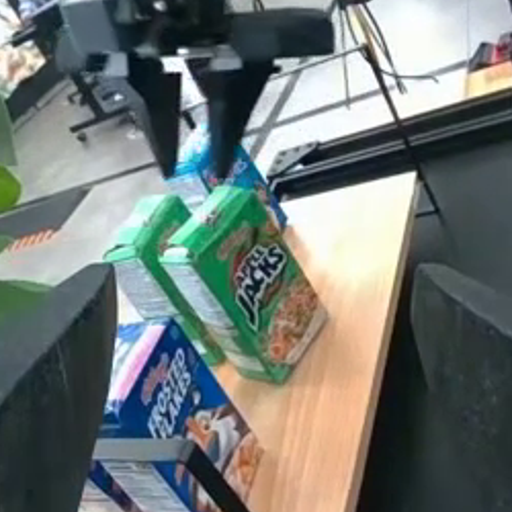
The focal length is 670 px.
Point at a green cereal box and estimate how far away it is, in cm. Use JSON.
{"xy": [230, 263], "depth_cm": 45.6}
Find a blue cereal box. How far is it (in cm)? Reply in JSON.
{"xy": [166, 404], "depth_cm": 36.4}
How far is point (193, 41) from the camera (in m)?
0.40
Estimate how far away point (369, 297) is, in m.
0.50
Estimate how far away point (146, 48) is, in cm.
38.8
